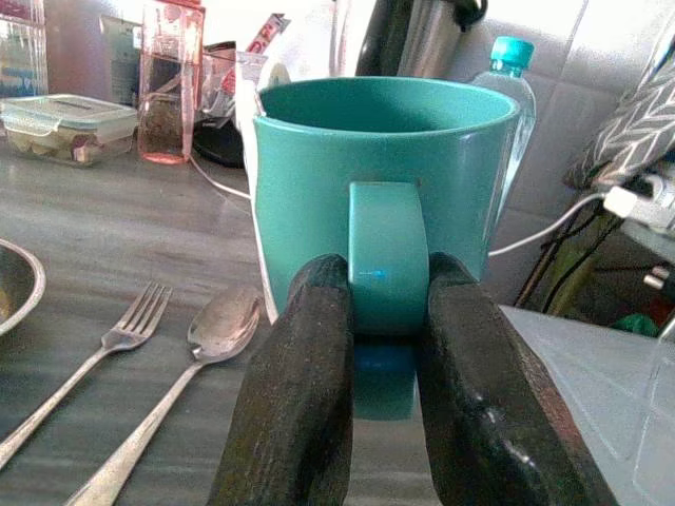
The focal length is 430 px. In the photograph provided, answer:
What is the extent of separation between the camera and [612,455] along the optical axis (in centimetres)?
27.6

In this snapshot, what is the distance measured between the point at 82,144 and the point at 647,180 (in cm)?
71.4

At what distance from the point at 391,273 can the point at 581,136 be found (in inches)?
31.38

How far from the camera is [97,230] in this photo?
38.2 centimetres

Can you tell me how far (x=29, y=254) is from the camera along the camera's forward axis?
0.883 ft

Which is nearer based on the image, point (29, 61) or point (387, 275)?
point (387, 275)

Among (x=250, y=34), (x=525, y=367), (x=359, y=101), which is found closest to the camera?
(x=525, y=367)

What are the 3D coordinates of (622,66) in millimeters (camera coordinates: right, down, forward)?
(455, -292, 693)

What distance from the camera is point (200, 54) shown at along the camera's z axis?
59.5 cm

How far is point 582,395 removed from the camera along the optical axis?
33.1cm

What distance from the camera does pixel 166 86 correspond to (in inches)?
23.14

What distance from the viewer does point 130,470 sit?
0.188 meters

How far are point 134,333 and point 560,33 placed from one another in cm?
77.1

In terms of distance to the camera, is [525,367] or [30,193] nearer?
[525,367]

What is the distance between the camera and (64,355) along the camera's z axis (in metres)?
0.242

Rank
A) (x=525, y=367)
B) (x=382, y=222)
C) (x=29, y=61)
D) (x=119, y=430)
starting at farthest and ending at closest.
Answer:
(x=29, y=61)
(x=119, y=430)
(x=382, y=222)
(x=525, y=367)

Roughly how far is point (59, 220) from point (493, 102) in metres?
0.387

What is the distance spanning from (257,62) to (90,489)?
0.628 metres

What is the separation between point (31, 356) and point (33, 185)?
0.287 meters

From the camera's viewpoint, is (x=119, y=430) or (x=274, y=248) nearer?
(x=274, y=248)

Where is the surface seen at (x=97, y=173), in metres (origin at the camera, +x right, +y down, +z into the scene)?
(-0.292, -0.090, 0.515)

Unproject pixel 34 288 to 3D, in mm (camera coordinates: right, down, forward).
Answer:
(-173, 23, 242)

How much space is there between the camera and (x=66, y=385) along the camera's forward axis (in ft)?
0.727
